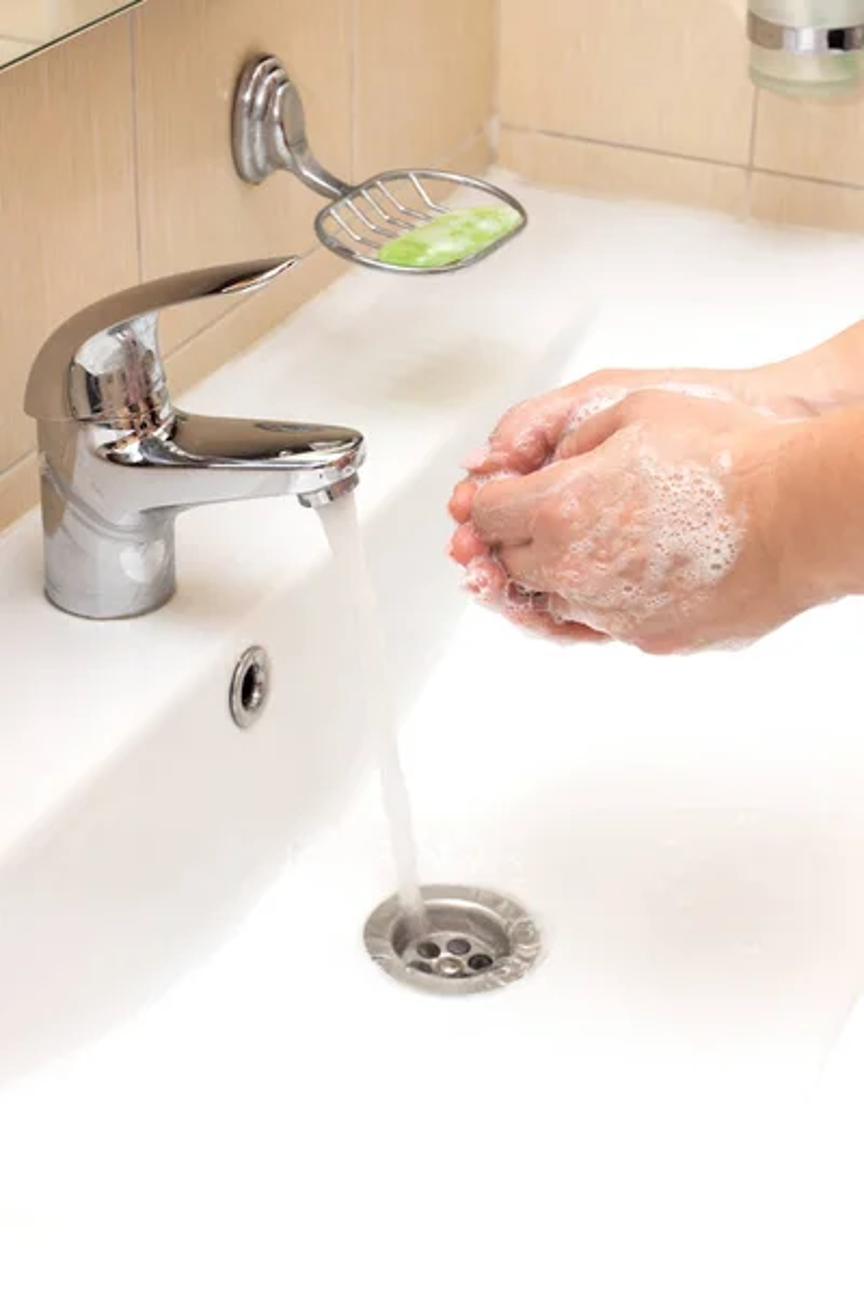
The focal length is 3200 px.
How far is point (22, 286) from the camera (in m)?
1.277
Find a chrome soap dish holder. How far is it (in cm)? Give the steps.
Position in the image: (351, 201)
Endpoints: (234, 113), (491, 253)
Span in pixels = sqrt((491 - 234)^2 + (253 - 113)^2) = 293 px
Real span ≈ 13.2 cm
Depth = focal length * real span / span in pixels = 3200 * 13.2 / 293 = 144.2 cm
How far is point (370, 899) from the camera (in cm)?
129.4
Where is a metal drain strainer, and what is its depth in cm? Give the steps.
Position in the image: (454, 940)
Endpoints: (366, 940), (538, 940)
Span in pixels = 538 - 366 = 172 px
Real span ≈ 6.9 cm
Depth = focal length * real span / span in pixels = 3200 * 6.9 / 172 = 128.4 cm
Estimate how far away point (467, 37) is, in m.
1.658
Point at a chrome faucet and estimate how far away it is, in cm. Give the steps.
Position in the image: (150, 448)
Endpoints: (63, 608), (253, 262)
Span in pixels = sqrt((253 - 63)^2 + (608 - 262)^2) = 395 px
Real span ≈ 15.0 cm
Depth = focal length * real span / span in pixels = 3200 * 15.0 / 395 = 121.5 cm
